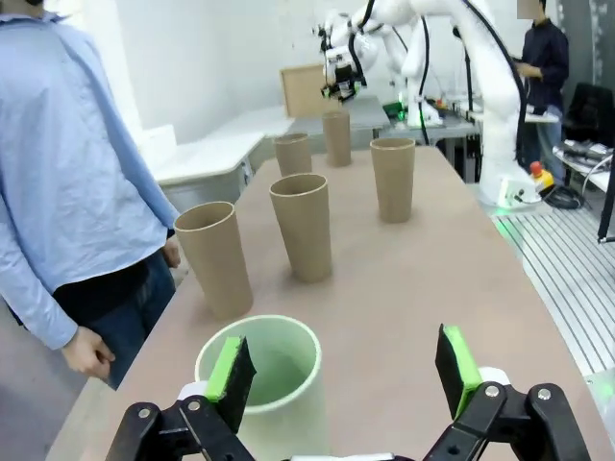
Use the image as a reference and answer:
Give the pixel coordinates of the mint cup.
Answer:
(265, 378)

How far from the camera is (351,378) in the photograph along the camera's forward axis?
38.6cm

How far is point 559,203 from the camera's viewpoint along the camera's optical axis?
92.3 centimetres

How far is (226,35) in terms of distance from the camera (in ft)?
10.236

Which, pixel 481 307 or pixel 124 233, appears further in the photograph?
pixel 124 233

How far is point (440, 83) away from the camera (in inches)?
119.64

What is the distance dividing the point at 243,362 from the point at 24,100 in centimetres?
59.0

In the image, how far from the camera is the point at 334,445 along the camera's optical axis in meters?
0.312

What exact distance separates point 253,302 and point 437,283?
29.1 cm

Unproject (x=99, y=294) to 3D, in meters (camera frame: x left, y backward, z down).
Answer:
(0.405, -0.589, 0.112)

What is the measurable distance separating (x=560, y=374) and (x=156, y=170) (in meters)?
1.593

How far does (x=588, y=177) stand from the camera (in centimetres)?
88.3

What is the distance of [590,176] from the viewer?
0.879 metres

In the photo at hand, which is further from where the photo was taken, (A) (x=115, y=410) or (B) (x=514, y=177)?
(B) (x=514, y=177)

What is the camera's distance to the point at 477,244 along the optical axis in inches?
23.03

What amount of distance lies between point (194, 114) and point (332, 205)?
7.117 ft

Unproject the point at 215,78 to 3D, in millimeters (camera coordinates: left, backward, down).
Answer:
(863, -2961, -1483)

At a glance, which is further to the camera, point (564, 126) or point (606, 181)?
point (564, 126)
